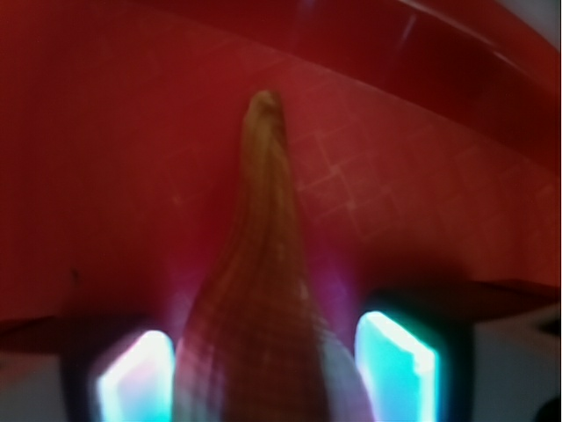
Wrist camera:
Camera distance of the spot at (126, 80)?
roughly 7.4 cm
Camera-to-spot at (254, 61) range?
roughly 7.5 cm
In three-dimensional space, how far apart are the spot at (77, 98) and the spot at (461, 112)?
roughly 10.3 cm
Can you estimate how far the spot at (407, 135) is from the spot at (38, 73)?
roughly 10.0 cm
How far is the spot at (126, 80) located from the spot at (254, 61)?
roughly 3.4 cm
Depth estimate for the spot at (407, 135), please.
roughly 7.6 cm
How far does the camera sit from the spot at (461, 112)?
roughly 7.6 cm
